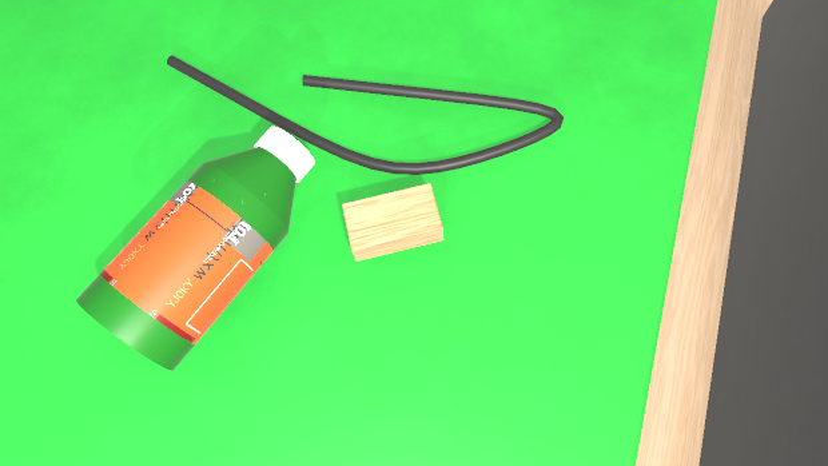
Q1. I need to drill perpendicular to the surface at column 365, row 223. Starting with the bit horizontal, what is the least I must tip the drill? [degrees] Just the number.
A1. 90

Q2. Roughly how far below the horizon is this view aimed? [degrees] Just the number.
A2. 68

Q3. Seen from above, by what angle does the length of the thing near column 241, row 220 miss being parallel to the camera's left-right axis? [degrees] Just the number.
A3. 54

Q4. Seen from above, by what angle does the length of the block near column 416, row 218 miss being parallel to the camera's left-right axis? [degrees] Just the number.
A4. 13

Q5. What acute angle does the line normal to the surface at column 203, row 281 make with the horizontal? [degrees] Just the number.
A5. 39

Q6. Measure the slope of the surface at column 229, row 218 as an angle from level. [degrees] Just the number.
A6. 29

